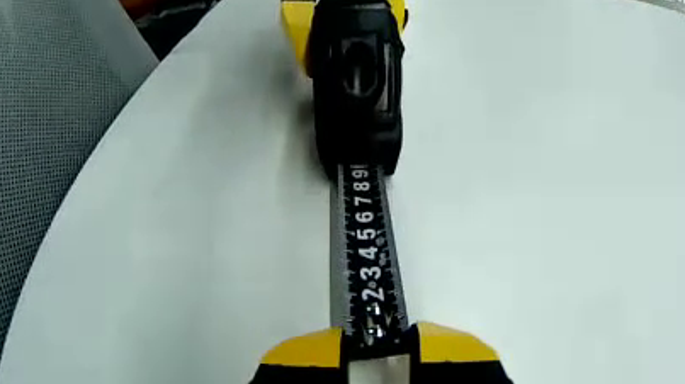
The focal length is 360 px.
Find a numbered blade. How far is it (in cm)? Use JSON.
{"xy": [371, 315], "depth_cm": 12.2}
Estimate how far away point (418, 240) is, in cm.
17.3
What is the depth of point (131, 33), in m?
0.303
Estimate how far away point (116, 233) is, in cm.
16.9
